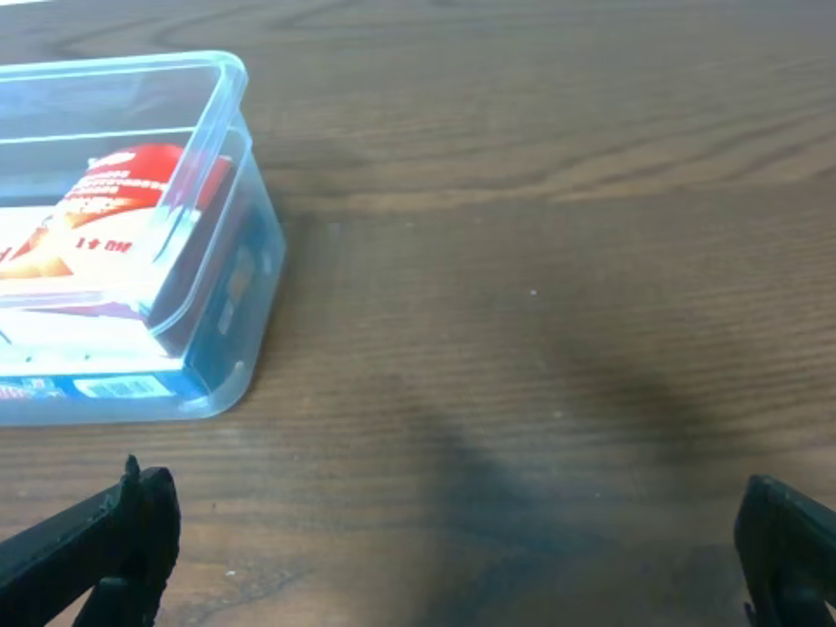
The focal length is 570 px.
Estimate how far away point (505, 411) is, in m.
0.231
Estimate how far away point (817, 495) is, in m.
0.200
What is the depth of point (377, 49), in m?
0.425
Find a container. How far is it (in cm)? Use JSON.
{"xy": [115, 340], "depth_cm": 21.3}
